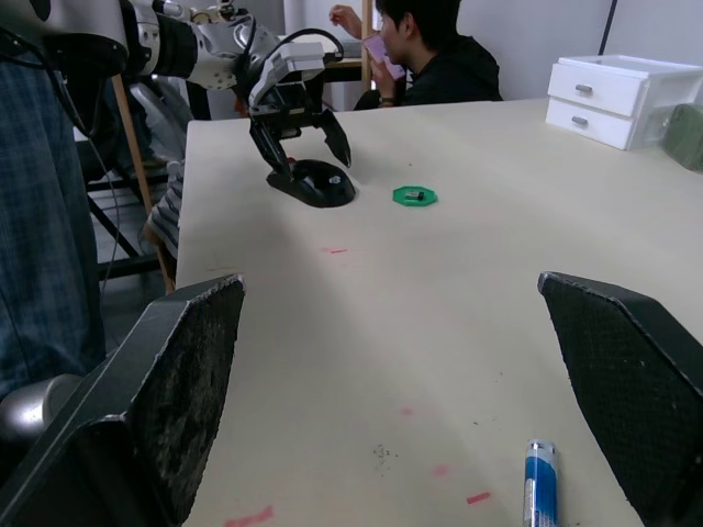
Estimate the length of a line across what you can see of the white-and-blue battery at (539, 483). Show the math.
Actual size ≈ 1.4 cm
Opposite edges: (524, 483), (557, 483)
Size in pixels = 557 − 524 = 33 px
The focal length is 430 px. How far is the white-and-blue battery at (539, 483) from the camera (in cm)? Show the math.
Depth = focal length × actual size / size in pixels = 430 × 1.4 / 33 = 18.2 cm
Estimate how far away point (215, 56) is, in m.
0.45
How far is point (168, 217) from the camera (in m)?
1.03
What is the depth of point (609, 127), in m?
0.65
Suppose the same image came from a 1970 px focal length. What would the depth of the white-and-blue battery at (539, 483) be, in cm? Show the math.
Depth = focal length × actual size / size in pixels = 1970 × 1.4 / 33 = 83.6 cm
